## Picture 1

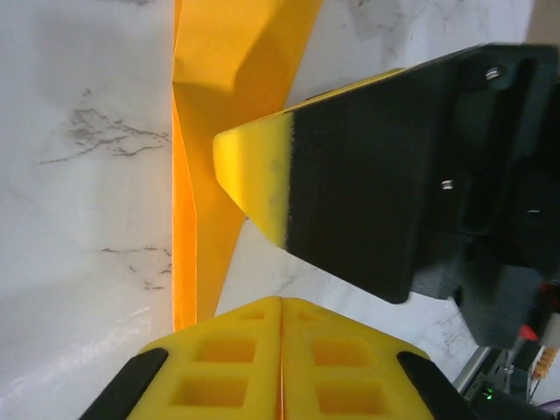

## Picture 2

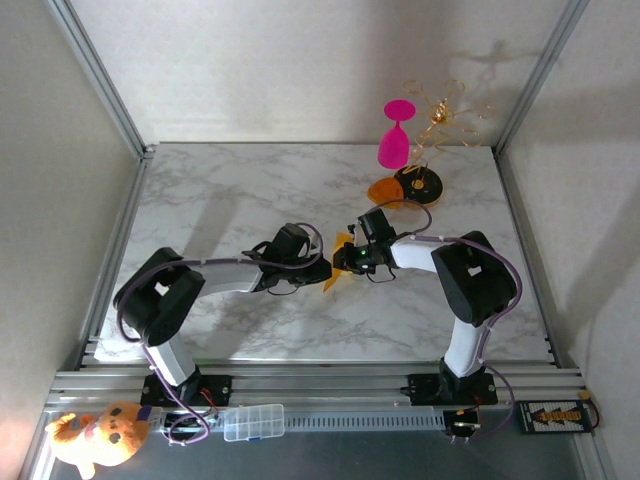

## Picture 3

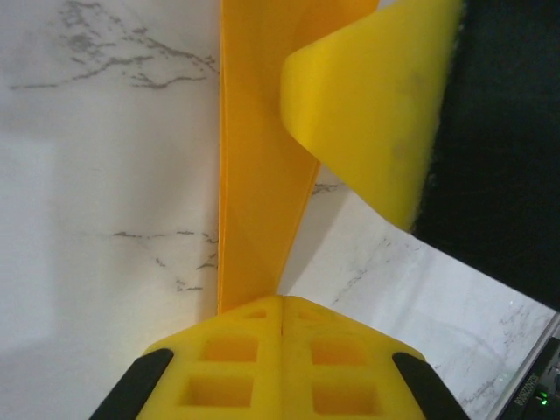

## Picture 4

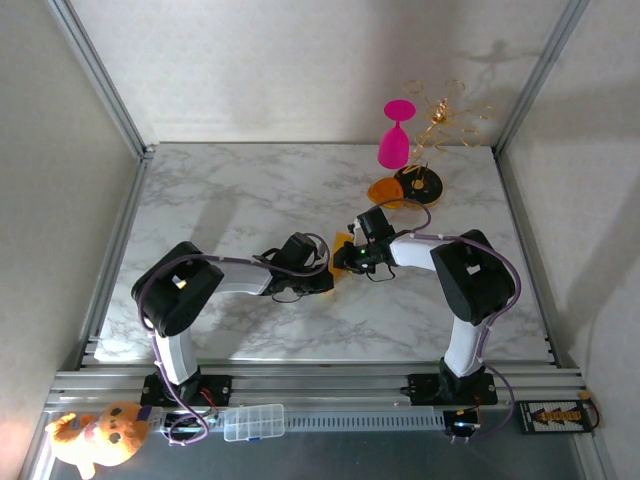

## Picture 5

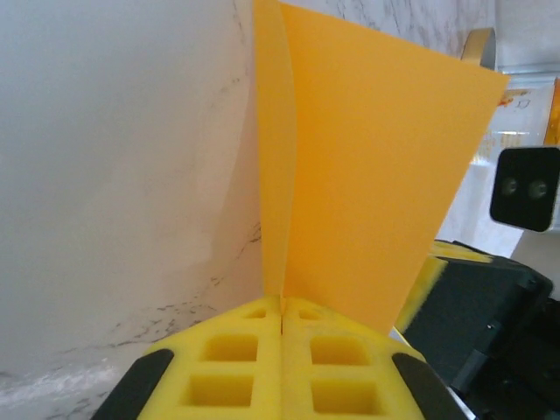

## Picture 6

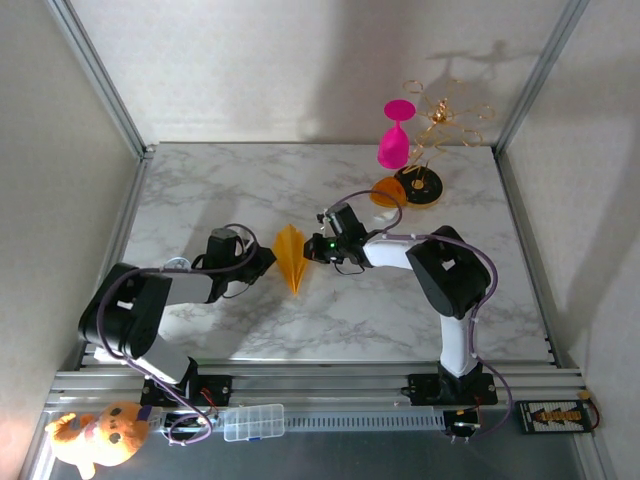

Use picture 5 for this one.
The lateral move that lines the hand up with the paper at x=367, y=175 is 2.8 cm right.
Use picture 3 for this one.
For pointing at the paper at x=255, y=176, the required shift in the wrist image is up.
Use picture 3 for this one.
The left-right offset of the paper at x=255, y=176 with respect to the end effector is 0.7 cm left.
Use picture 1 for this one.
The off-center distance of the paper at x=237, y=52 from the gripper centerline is 1.7 cm left.
